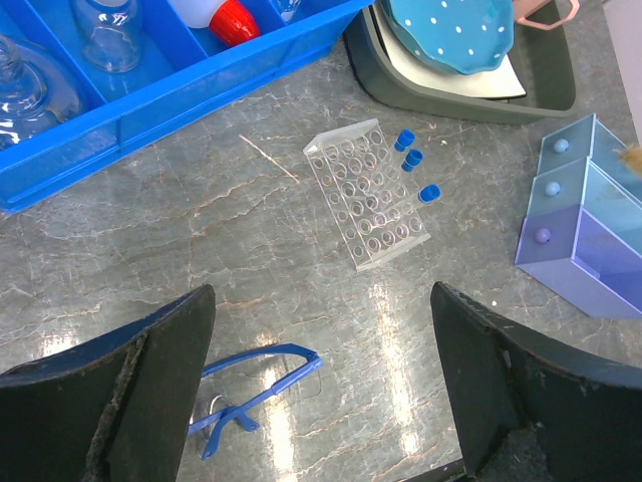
Which object has the greater depth, pixel (298, 271) or pixel (436, 183)? Answer in a sentence. I think pixel (436, 183).
Pixel (303, 48) vs pixel (132, 19): how much deeper into the scene is the first? Tell me briefly. by 3.3 inches
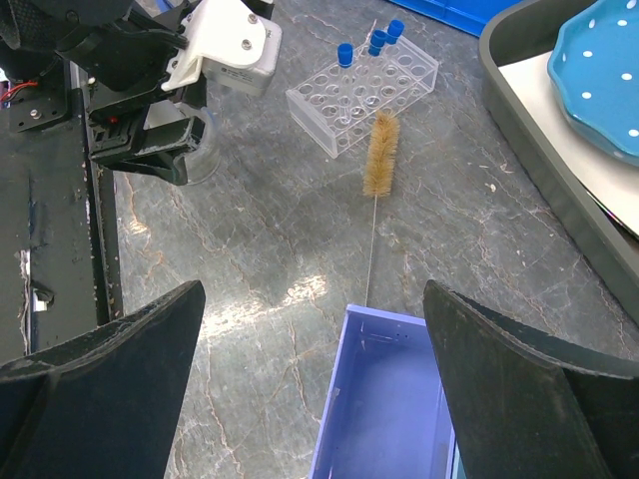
Which object has the greater depth, pixel (344, 387) or pixel (469, 113)? Answer in a sentence. I think pixel (469, 113).
